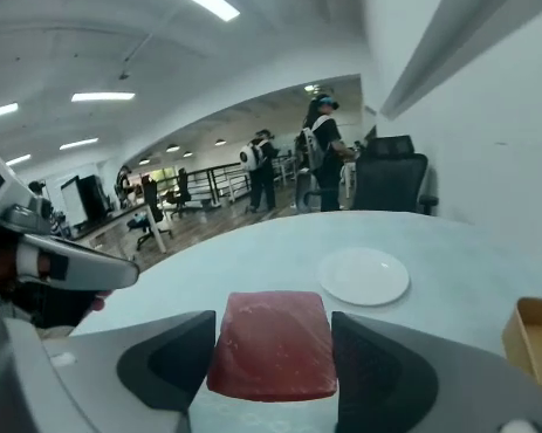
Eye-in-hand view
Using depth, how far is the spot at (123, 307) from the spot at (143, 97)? 619.2 cm.
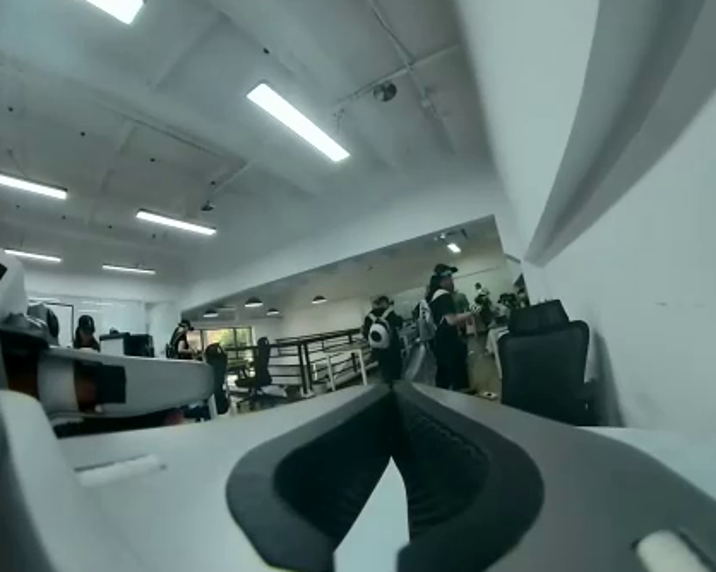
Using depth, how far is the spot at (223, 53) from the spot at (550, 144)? 256.6 cm.
